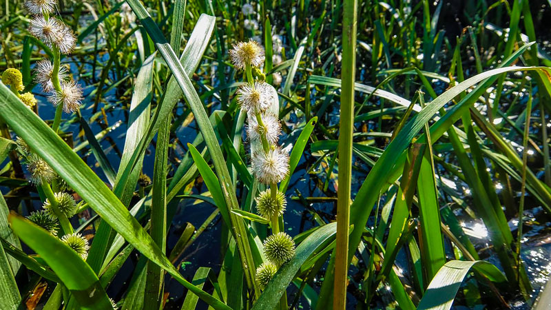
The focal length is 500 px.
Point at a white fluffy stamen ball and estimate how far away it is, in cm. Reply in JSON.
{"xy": [271, 165], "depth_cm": 23.9}
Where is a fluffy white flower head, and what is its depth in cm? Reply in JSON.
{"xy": [53, 33], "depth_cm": 24.2}
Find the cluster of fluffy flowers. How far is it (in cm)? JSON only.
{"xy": [265, 153], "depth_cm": 24.3}
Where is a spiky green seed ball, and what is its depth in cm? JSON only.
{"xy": [62, 205], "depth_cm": 26.3}
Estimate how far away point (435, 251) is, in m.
0.27
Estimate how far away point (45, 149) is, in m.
0.18
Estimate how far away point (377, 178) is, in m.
0.24
